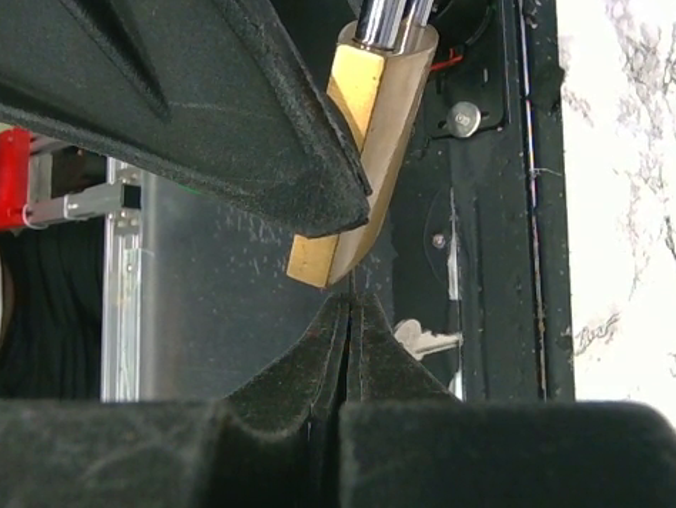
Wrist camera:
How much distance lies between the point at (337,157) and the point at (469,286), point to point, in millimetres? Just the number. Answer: 372
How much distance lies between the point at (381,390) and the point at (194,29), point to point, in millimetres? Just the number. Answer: 61
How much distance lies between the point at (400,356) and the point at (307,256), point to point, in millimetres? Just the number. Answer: 25
